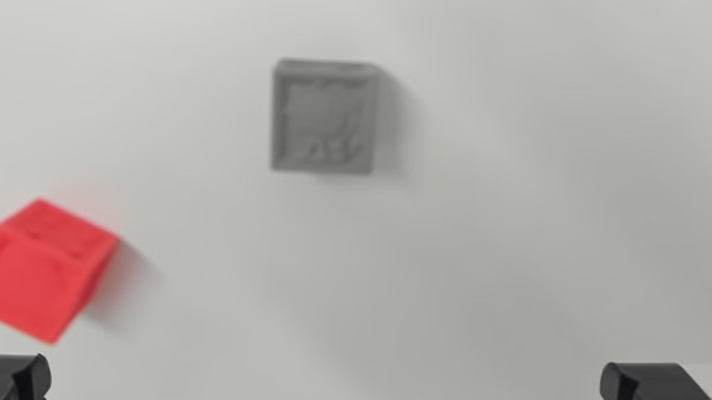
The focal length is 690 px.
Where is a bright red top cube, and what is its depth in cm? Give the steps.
Position in the image: (45, 261)
Endpoints: (14, 325), (67, 213)
Apparent size = sqrt((67 - 14)^2 + (325 - 213)^2) = 124 px
Actual size: about 7.0 cm
Depth = focal length * actual size / apparent size = 690 * 7.0 / 124 = 39.0 cm
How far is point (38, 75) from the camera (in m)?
0.403
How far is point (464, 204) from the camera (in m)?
0.425
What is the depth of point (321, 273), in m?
0.437
